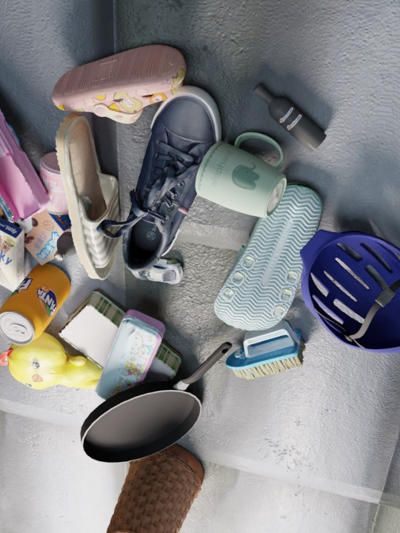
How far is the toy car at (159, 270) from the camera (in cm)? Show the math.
Opposite edges: (130, 269), (183, 275)
Real size parallel to the image plane ≈ 8.6 cm
Apparent size = √((183 − 130)² + (275 − 269)²) = 53 px
Focal length ≈ 680 px
Distance from the camera = focal length × real size ÷ apparent size = 680 × 8.6 ÷ 53 = 110.3 cm
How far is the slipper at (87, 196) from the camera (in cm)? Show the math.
Opposite edges: (76, 112), (106, 278)
Real size parallel to the image plane ≈ 25.1 cm
Apparent size = √((106 − 76)² + (278 − 112)²) = 169 px
Distance from the camera = focal length × real size ÷ apparent size = 680 × 25.1 ÷ 169 = 101.0 cm
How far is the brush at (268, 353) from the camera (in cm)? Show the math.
Opposite edges: (225, 364), (302, 340)
Real size parallel to the image plane ≈ 13.2 cm
Apparent size = √((302 − 225)² + (364 − 340)²) = 81 px
Distance from the camera = focal length × real size ÷ apparent size = 680 × 13.2 ÷ 81 = 110.8 cm
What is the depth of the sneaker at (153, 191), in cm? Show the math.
Opposite edges: (208, 93), (124, 263)
Real size parallel to the image plane ≈ 27.1 cm
Apparent size = √((208 − 124)² + (263 − 93)²) = 190 px
Distance from the camera = focal length × real size ÷ apparent size = 680 × 27.1 ÷ 190 = 97.0 cm
